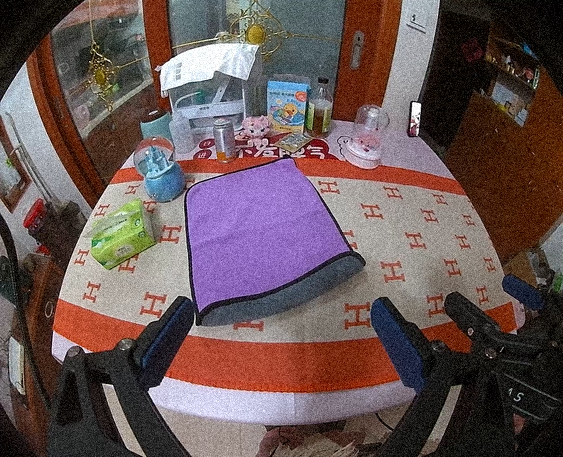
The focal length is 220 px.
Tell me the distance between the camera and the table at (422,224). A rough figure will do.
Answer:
about 17 inches
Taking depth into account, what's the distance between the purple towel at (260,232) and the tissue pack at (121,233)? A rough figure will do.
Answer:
about 11 inches
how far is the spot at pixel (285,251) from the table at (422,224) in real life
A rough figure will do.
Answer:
about 13 inches
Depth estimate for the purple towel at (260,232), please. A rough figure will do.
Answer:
about 16 inches
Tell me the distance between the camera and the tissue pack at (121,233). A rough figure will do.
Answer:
about 13 inches
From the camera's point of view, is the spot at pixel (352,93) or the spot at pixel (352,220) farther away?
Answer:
the spot at pixel (352,93)
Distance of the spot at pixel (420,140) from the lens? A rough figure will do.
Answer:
about 28 inches
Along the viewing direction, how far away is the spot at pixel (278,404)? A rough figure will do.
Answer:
about 10 inches
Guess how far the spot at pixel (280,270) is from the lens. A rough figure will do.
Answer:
about 14 inches
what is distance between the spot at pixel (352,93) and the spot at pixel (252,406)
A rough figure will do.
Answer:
about 37 inches
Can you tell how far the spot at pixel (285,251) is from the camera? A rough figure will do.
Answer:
about 15 inches
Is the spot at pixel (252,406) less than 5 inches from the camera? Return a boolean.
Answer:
false
